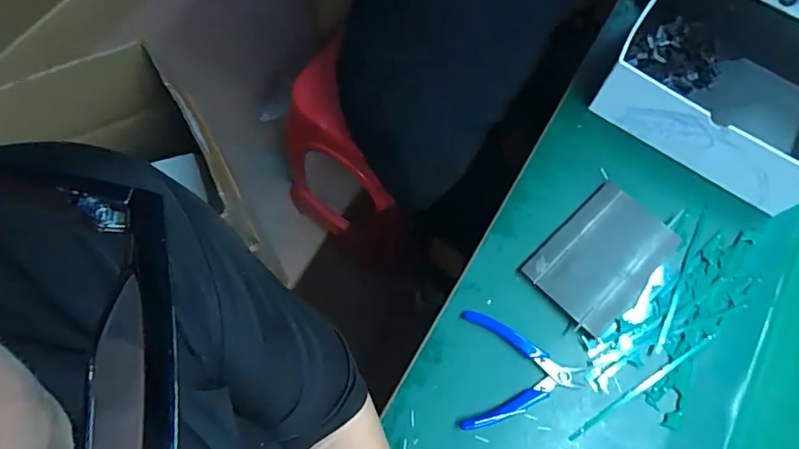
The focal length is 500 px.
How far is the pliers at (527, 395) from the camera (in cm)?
48.4
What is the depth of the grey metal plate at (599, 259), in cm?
52.6
